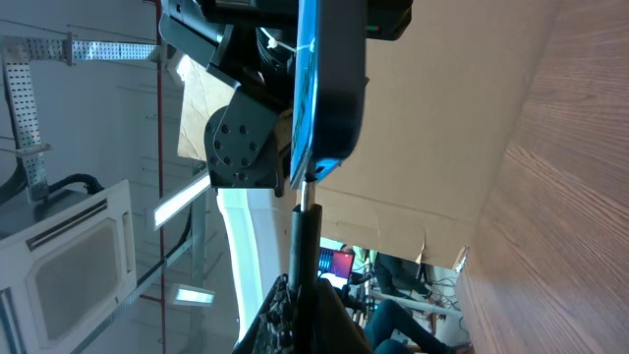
I'd like the distance from the camera to the spot at [518, 336]. Approx. 1.8ft.
I'd like the distance from the camera to the spot at [123, 130]. Approx. 10.4ft.
I'd like the distance from the camera to the spot at [503, 147]. Approx. 2.5ft.
I'd like the distance from the camera to the spot at [65, 17]. Approx. 7.6ft.
I'd like the distance from the camera to the spot at [58, 312]. Approx. 6.6ft.
I'd like the distance from the camera to the spot at [62, 99]. Approx. 8.2ft.
Please compute the straight-line distance between the spot at [518, 336] and the spot at [62, 99]. Approx. 10.4ft.
